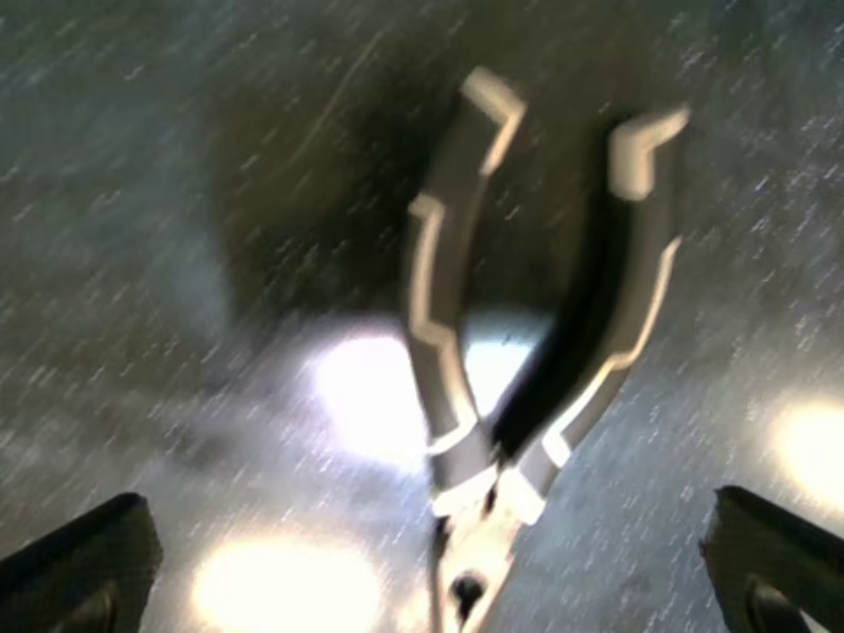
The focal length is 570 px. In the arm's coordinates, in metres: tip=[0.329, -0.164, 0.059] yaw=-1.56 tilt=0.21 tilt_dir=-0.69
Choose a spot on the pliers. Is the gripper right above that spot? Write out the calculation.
Pliers: pixel (475, 466)
Where the gripper would land: (403, 404)
Gap right in the picture ≈ 0.017 m
Gap up in the picture ≈ -0.012 m
Picture right, in the arm's axes = (cos(yaw), sin(yaw)) = (cos(-1.56), sin(-1.56)) = (0.011, -1.000)
Picture up, in the arm's axes = (-sin(yaw), cos(yaw)) = (1.000, 0.011)
Move = gap right × picture right + gap up × picture up = 0.017 × (0.011, -1.000) + (-0.012) × (1.000, 0.011) = (-0.012, -0.017) m
Goal = tip + move = (0.329, -0.164) + (-0.012, -0.017) = (0.317, -0.181) m
Distance to move = √((-0.012)² + (-0.017)²) = 0.021 m
Lined up (within 0.02 m)? 0.021 ≥ 0.02, so no
